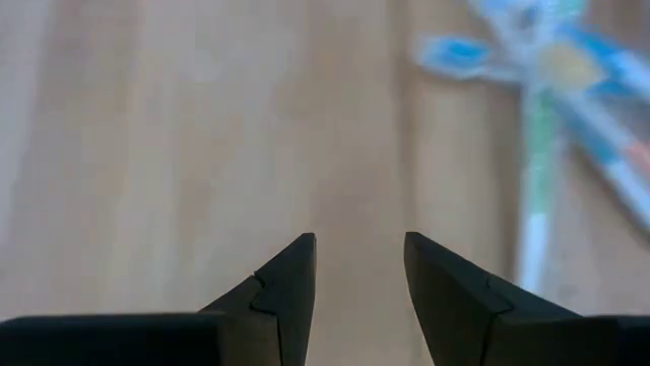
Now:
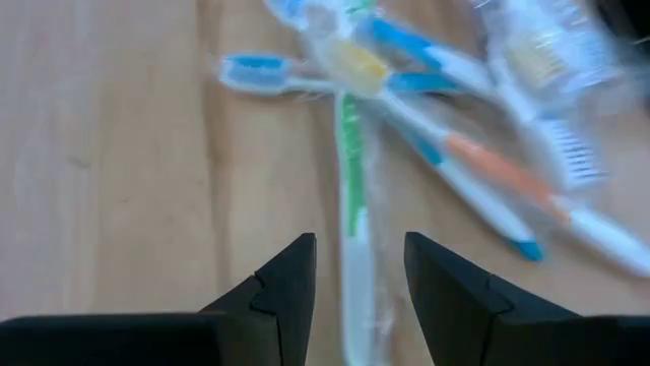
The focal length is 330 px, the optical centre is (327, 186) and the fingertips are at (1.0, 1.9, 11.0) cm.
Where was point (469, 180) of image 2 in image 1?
[637, 183]
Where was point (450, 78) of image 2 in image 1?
[628, 86]
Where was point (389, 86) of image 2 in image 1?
[586, 89]
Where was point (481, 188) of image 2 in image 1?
[646, 192]
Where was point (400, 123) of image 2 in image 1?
[585, 123]
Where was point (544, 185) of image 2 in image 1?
out of view
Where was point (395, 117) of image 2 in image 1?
[582, 117]
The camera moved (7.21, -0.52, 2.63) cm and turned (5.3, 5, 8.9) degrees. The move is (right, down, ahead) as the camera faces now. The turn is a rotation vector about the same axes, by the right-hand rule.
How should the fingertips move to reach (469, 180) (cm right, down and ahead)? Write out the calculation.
Match in image 1: (637, 183)
Lens distortion: small
Without the rotation = (637, 183) rotated by (-5.3, -5, -8.9) degrees = (585, 170)
Disparity in x = 585 - 469 = 116 px
Pixels from centre = 585 - 327 = 258 px
Depth = (focal length * move right - pixels from centre * move ahead) / disparity = (330 * 7.21 - 258 * 2.63) / 116 = (2379.3 - 678.54) / 116 = 1700.76 / 116 = 14.7 cm
Right of the camera = (x - centre x) * depth / focal length = (469 - 327) * 14.7 / 330 = 6.3 cm
Down from the camera = (y - centre y) * depth / focal length = (180 - 186) * 14.7 / 330 = -0.3 cm
Offset = (right, down, depth) - fingertips = (6.3, -0.3, 14.7) - (1.0, 1.9, 11.0) = (5.3, -2.2, 3.7) cm
Would the fingertips close on that exact spot? no
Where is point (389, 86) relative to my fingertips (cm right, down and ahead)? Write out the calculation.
Match in image 1: (586, 89)
Lens distortion: small
Without the rotation = (586, 89) rotated by (-5.3, -5, -8.9) degrees = (523, 93)
Disparity in x = 523 - 389 = 134 px
Pixels from centre = 523 - 327 = 196 px
Depth = (focal length * move right - pixels from centre * move ahead) / disparity = (330 * 7.21 - 196 * 2.63) / 134 = (2379.3 - 515.48) / 134 = 1863.82 / 134 = 13.9 cm
Right of the camera = (x - centre x) * depth / focal length = (389 - 327) * 13.9 / 330 = 2.6 cm
Down from the camera = (y - centre y) * depth / focal length = (86 - 186) * 13.9 / 330 = -4.2 cm
Offset = (right, down, depth) - fingertips = (2.6, -4.2, 13.9) - (1.0, 1.9, 11.0) = (1.6, -6.1, 2.9) cm
Would the fingertips close on that exact spot? no
